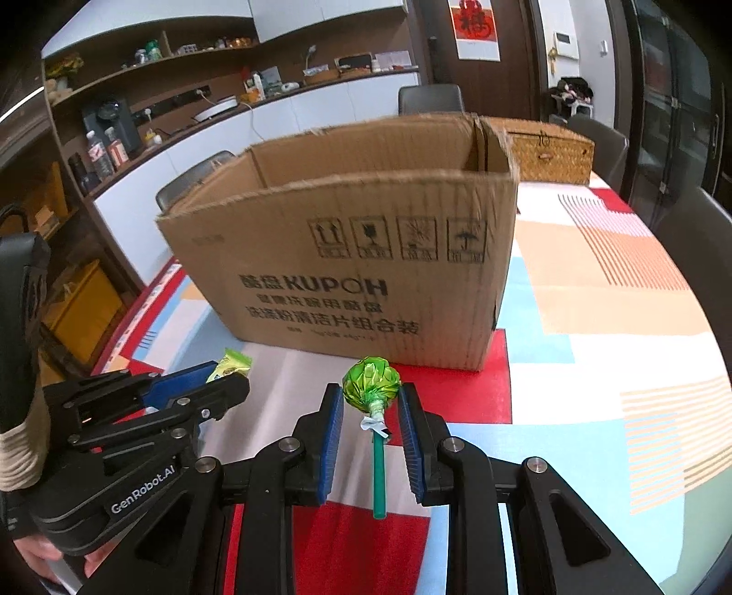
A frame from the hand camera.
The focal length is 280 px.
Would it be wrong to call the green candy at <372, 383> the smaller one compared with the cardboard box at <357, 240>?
no

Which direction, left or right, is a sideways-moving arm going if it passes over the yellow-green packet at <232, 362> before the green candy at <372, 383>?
right

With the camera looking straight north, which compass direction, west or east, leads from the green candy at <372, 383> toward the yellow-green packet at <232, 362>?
west

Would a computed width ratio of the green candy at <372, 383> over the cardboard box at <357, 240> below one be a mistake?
no

